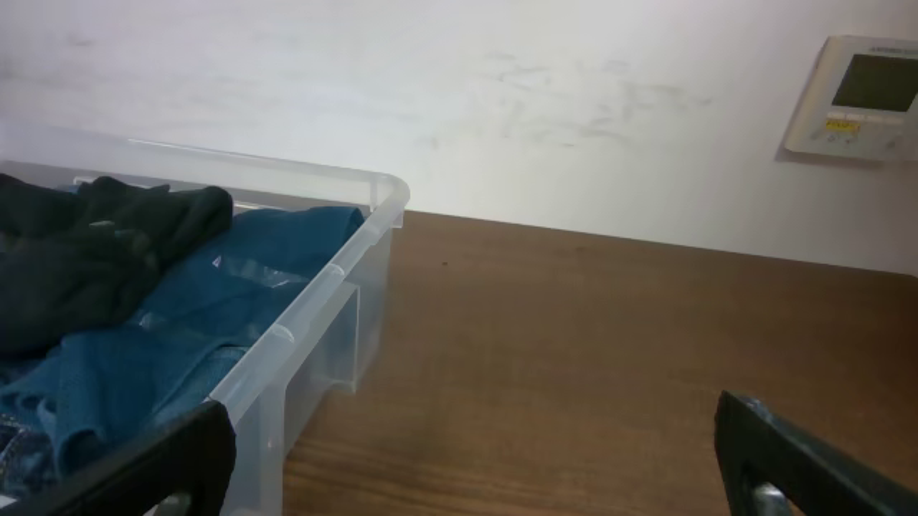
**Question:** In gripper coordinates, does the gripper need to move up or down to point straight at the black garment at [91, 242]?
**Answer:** down

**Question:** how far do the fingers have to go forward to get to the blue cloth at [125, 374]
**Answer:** 3.6 inches

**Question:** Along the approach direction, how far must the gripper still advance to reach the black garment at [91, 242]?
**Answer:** 6.1 inches

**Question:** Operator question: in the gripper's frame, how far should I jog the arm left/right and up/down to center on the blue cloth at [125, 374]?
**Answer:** 5.8 inches left / 2.4 inches down

